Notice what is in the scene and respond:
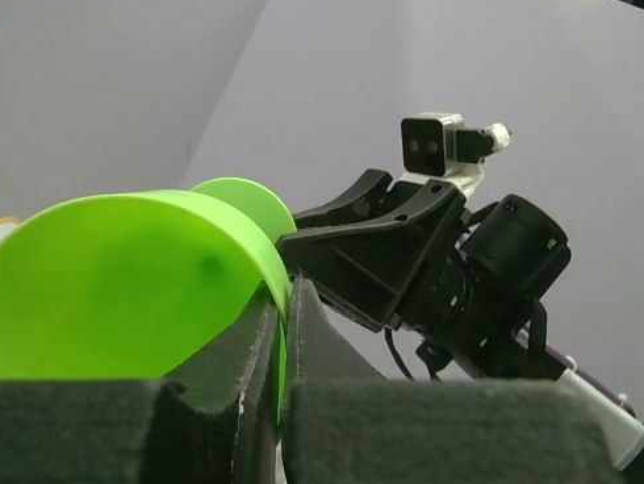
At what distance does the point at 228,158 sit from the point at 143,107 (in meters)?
0.201

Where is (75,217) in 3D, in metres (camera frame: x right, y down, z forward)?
(-0.069, -0.007, 0.142)

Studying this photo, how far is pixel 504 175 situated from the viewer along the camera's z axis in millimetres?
824

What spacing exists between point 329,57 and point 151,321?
2.807 ft

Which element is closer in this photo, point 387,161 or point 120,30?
point 120,30

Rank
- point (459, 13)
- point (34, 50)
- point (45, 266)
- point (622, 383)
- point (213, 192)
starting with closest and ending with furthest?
point (45, 266), point (213, 192), point (34, 50), point (622, 383), point (459, 13)

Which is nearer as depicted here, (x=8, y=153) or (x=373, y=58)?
(x=8, y=153)

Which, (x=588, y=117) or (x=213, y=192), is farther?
(x=588, y=117)

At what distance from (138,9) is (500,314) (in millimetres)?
697

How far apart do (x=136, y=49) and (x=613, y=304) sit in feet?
2.731

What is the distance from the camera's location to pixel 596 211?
2.541ft

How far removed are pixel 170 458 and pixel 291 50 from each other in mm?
1002

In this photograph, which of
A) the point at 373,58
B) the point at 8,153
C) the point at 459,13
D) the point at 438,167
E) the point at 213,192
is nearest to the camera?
the point at 213,192

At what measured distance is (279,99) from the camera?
0.981 m

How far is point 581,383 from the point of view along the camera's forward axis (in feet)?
1.459

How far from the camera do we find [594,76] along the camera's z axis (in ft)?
2.524

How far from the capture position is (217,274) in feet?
0.551

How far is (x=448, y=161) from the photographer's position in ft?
1.154

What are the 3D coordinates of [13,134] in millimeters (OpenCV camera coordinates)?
(-436, -151, 709)

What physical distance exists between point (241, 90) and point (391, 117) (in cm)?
31.8

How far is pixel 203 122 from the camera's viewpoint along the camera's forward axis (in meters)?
1.044

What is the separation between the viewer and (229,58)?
100.3 cm

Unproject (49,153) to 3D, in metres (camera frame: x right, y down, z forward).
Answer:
(-0.421, -0.137, 0.777)
